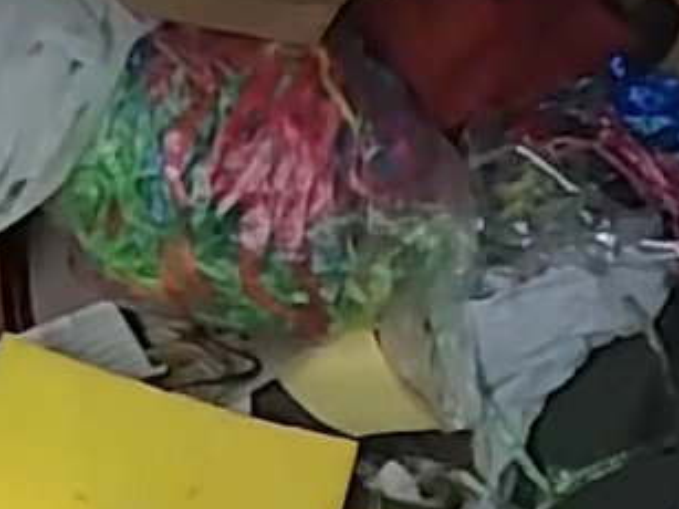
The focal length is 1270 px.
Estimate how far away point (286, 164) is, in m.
0.82
